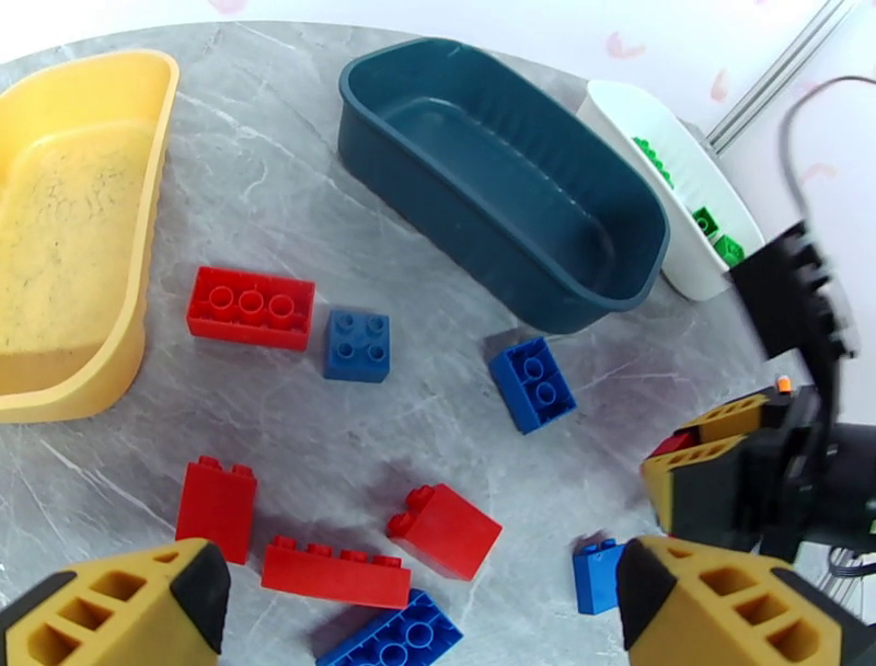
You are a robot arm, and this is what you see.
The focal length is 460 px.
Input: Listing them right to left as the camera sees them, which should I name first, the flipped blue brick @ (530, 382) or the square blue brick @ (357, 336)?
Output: The flipped blue brick
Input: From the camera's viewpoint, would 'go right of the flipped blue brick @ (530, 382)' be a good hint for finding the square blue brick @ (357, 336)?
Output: No
